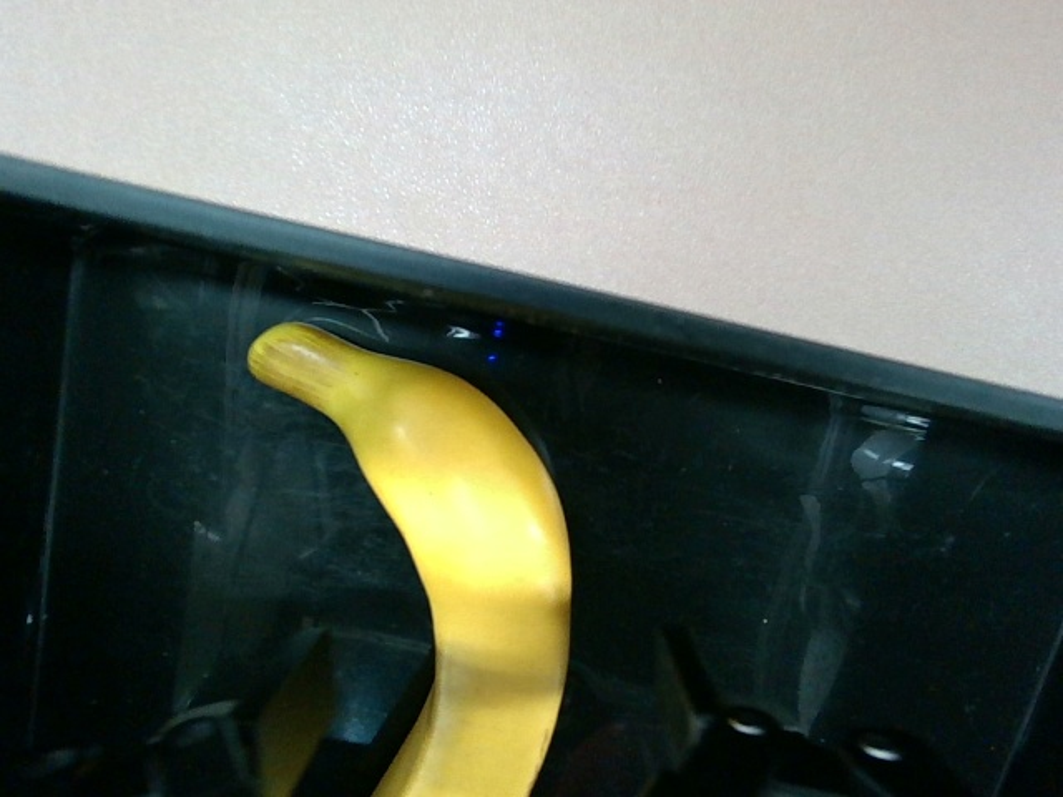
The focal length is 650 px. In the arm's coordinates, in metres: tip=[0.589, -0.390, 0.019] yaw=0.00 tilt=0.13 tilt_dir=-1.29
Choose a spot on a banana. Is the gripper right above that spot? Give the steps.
Banana: at (467, 490)
Going straight down, the gripper lands at: (496, 648)
Gap right in the image ≈ -0.005 m
Gap up in the image ≈ 0.045 m
Image right, in the arm's axes = (cos(yaw), sin(yaw)) = (cos(0.00), sin(0.00)) = (1.000, 0.000)
Image up, in the arm's axes = (-sin(yaw), cos(yaw)) = (0.000, 1.000)
Move = gap right × image right + gap up × image up = -0.005 × (1.000, 0.000) + 0.045 × (0.000, 1.000) = (-0.005, 0.045) m
Goal = tip + move = (0.589, -0.390) + (-0.005, 0.045) = (0.584, -0.345) m
Length of the move = √((-0.005)² + 0.045²) = 0.045 m
Lined up (within 0.02 m)? 0.045 ≥ 0.02, so no
